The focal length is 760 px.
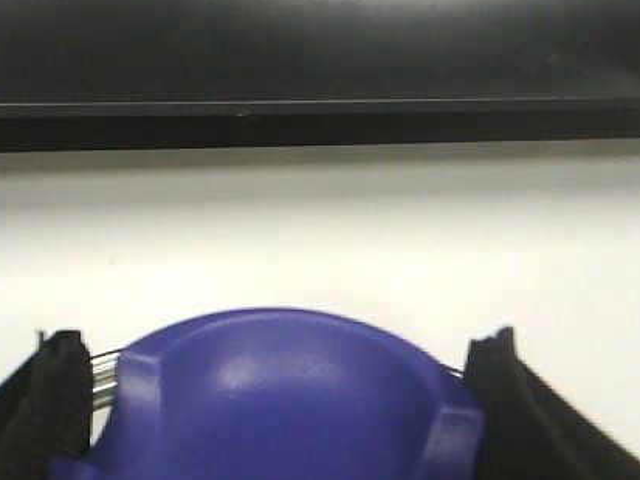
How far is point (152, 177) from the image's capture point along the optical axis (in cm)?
41.5

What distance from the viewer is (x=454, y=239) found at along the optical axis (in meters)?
0.474

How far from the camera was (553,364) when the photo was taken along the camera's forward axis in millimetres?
512

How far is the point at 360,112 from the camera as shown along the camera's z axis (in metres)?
0.363

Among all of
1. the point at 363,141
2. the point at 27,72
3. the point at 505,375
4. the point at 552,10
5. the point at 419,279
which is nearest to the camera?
the point at 505,375

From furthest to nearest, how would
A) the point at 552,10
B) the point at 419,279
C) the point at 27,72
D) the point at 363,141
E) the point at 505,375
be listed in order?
1. the point at 419,279
2. the point at 552,10
3. the point at 363,141
4. the point at 27,72
5. the point at 505,375

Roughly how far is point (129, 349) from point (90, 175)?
306mm

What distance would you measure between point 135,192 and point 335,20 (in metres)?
0.143

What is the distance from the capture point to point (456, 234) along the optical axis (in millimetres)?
473

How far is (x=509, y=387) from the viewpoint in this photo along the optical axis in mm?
102

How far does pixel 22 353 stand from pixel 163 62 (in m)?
0.185

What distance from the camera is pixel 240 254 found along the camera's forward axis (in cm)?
44.0

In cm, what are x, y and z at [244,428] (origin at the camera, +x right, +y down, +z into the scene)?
(-1.2, 2.8, 11.9)

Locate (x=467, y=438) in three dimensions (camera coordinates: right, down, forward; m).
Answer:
(0.020, 0.028, 0.112)

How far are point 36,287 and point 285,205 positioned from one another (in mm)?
145

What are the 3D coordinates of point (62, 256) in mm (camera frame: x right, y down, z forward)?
(-140, 9, 413)

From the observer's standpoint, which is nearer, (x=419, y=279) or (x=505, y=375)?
(x=505, y=375)

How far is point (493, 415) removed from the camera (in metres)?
0.104

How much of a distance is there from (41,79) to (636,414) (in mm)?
433

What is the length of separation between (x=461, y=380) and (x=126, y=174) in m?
0.323

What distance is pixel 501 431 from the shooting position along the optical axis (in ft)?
0.334

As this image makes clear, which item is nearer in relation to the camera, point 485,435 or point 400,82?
point 485,435

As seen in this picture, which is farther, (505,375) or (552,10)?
(552,10)
